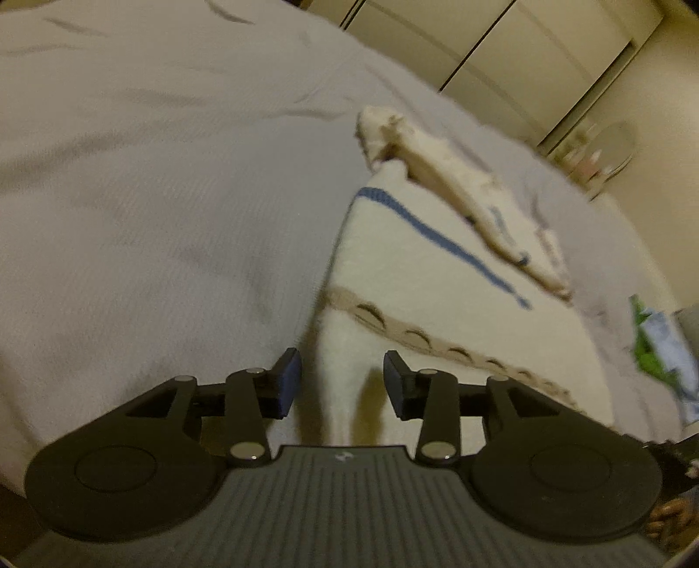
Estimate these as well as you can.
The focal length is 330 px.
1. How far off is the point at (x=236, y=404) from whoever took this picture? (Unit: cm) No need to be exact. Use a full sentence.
The point at (x=236, y=404) sits 8 cm from the camera.
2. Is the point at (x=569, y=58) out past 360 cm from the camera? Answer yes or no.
No.
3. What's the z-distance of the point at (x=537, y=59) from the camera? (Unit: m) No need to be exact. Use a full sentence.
The distance between the lens and the point at (x=537, y=59) is 1.54 m.
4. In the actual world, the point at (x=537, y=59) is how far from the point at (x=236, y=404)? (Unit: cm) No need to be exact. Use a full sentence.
From the point at (x=537, y=59) to the point at (x=236, y=404) it is 252 cm.
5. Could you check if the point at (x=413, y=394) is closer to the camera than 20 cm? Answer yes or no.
Yes.
